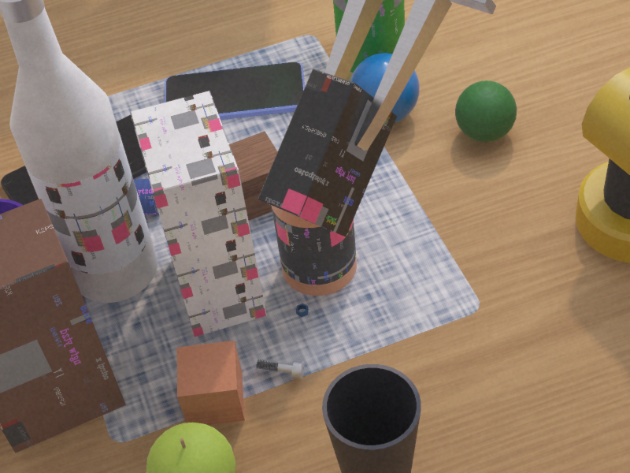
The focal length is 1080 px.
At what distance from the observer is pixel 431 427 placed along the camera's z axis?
0.826 metres

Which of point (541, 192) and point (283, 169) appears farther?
point (541, 192)

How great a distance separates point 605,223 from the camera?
896 mm

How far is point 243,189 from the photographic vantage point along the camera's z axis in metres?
0.946

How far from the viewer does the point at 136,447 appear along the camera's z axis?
0.835 metres

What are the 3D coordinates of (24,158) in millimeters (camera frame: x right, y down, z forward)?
(-220, -59, 816)

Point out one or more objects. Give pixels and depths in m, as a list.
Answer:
- block [210, 383]: 0.814 m
- bottle [76, 162]: 0.801 m
- box [325, 154]: 0.611 m

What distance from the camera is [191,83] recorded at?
109.2cm

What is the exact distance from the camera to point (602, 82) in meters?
1.057

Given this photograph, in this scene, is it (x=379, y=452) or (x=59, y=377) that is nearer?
(x=379, y=452)

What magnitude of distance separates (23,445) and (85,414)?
0.171 feet

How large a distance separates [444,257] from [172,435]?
0.963ft

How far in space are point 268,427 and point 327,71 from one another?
0.314 metres

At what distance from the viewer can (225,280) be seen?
2.809ft

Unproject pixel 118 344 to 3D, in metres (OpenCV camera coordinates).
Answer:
(-0.164, 0.090, 0.900)

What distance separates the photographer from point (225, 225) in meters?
0.810

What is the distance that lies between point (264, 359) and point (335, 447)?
6.73 inches

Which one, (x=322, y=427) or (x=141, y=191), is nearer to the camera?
(x=322, y=427)
